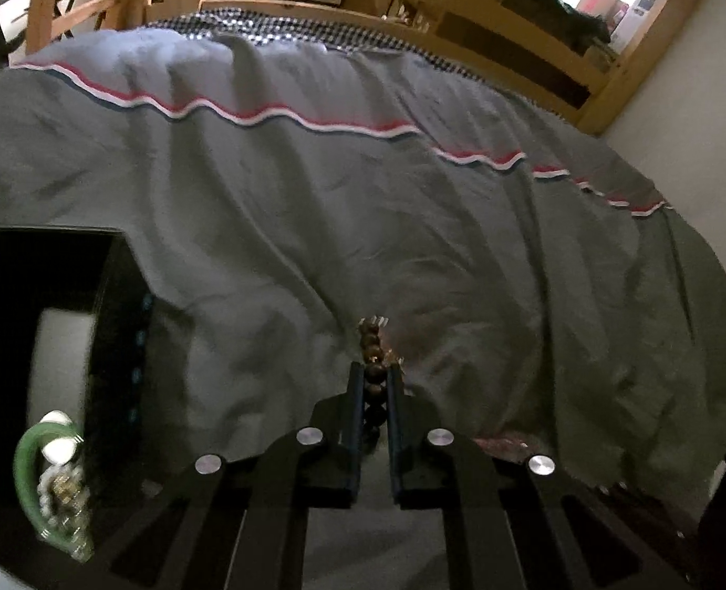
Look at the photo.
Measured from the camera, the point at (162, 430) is 0.13 m away.
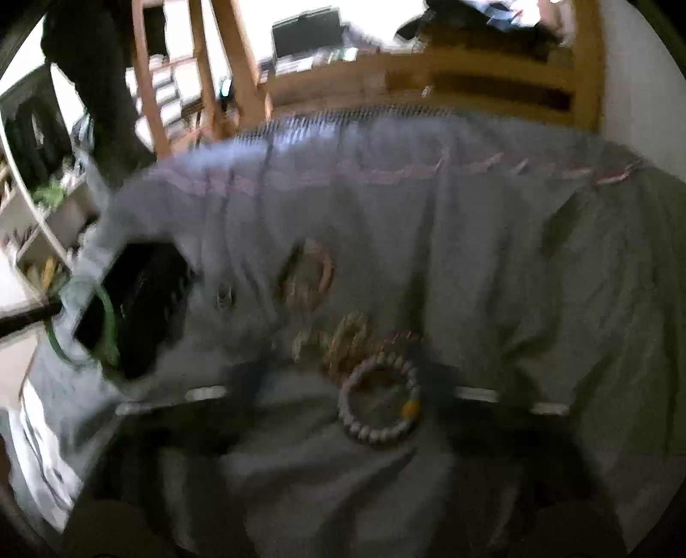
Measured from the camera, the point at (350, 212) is 0.28 m away.
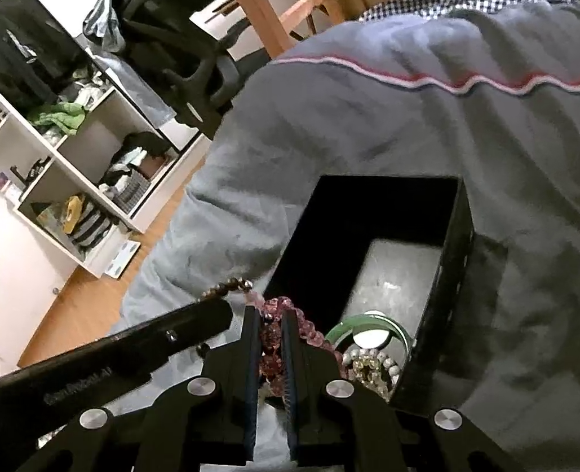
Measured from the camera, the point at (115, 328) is 0.34 m away.
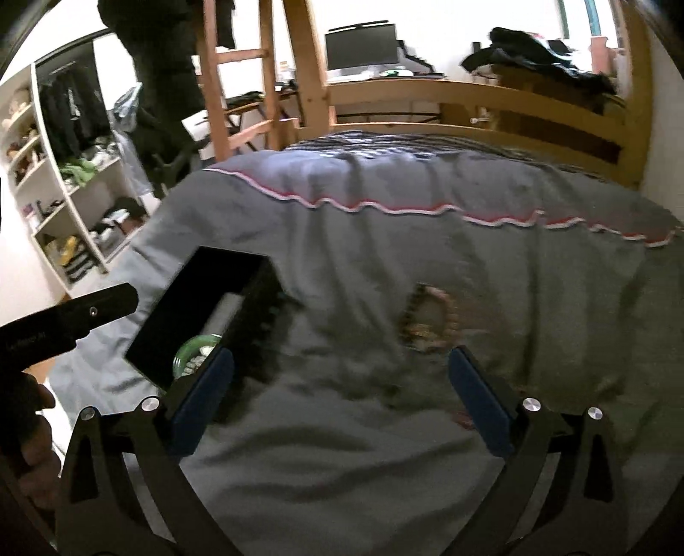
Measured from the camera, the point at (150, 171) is 1.07 m away.
